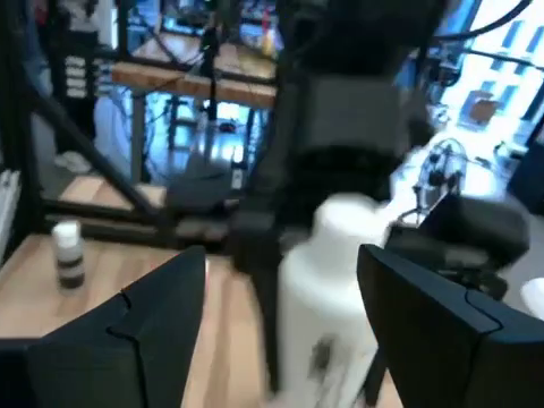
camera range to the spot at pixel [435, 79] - 434.5 centimeters
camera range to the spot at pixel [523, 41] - 403.5 centimeters
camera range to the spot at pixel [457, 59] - 425.7 centimeters
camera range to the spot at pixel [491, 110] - 448.1 centimeters
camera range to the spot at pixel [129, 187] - 52.6 centimeters
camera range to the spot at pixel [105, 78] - 149.5 centimeters
